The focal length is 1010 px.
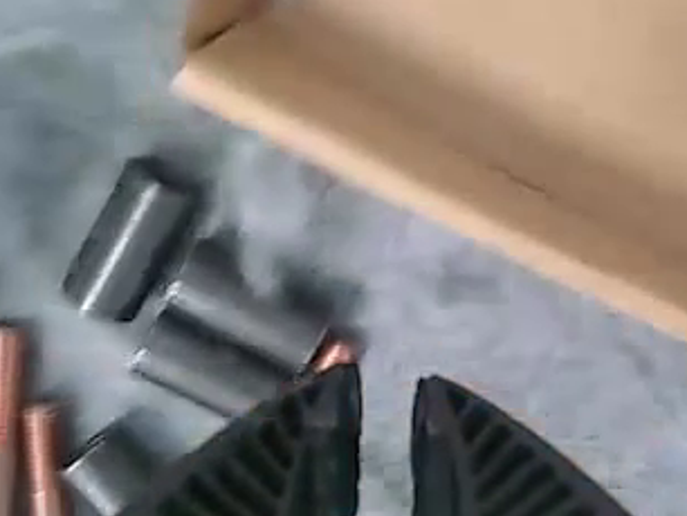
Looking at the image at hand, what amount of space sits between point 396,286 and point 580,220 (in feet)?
0.149

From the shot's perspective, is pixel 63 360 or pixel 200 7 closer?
pixel 200 7

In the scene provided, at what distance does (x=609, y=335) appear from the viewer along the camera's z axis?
232 mm

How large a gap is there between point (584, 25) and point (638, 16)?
0.012 meters

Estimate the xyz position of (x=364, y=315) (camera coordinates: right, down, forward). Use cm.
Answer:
(0.5, 1.3, 23.9)

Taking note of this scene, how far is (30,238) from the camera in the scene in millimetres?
246

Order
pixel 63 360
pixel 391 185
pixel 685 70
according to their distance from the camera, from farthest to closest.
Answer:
pixel 63 360
pixel 685 70
pixel 391 185

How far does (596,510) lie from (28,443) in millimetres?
183

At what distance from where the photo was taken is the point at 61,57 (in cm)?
23.7

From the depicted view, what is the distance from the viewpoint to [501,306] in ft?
0.765

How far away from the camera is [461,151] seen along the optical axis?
22.7 cm

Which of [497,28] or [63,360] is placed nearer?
[497,28]

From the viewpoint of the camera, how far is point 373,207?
0.763 feet

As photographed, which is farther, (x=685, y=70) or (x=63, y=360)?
(x=63, y=360)

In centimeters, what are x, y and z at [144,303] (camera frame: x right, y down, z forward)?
(-4.7, 1.1, 24.7)

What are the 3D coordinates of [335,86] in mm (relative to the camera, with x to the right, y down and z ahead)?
(-2, -38, 222)

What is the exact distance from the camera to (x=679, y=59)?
0.714 feet

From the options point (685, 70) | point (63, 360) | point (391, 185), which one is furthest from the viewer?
point (63, 360)

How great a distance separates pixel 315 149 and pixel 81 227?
0.077 meters

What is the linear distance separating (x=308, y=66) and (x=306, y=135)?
0.038 metres

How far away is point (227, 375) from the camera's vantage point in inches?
9.28

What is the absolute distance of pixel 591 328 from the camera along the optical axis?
0.760 feet

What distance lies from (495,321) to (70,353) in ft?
0.335
